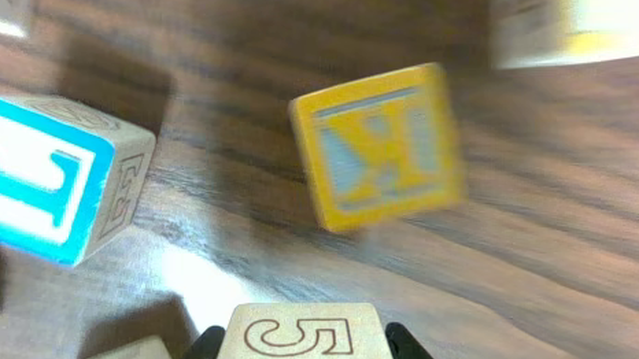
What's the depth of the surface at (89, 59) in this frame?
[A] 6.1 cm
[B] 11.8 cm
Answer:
[B]
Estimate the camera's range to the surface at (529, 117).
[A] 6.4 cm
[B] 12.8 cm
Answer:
[B]
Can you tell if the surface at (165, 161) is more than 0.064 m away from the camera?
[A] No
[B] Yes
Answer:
[B]
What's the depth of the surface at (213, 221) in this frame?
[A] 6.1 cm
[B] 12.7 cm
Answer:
[B]
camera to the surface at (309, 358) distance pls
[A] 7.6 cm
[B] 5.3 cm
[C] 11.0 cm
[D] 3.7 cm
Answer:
[A]
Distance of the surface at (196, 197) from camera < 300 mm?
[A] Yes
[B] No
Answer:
[A]
